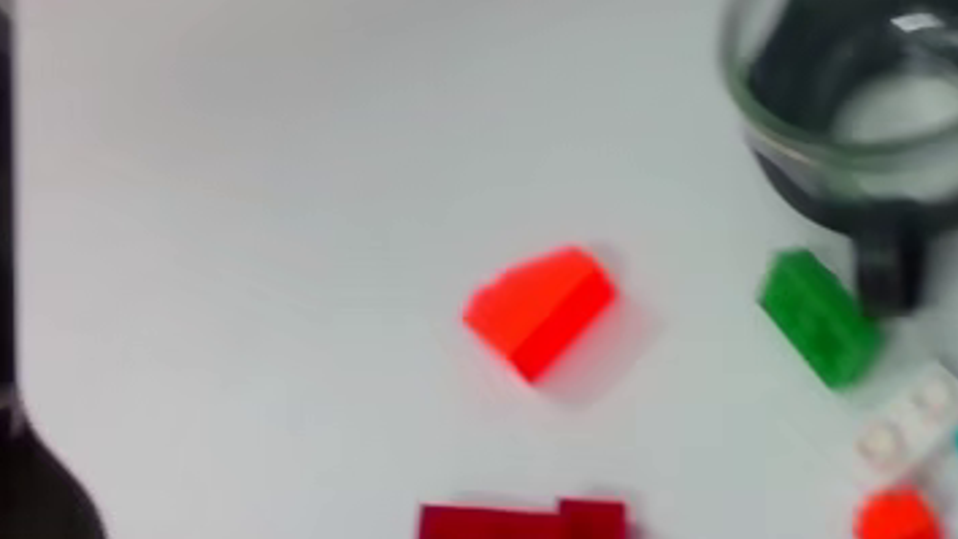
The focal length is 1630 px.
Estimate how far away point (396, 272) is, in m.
0.421
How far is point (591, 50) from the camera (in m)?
0.436
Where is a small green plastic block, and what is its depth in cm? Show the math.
Location: (807, 304)
Edge pixels: (775, 264), (865, 372)
Apparent span = sqrt((865 - 775)^2 + (372 - 264)^2) = 141 px
Actual span: about 3.3 cm
Distance from the camera = focal length * actual span / apparent span = 1630 * 3.3 / 141 = 38.1 cm
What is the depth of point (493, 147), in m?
0.430
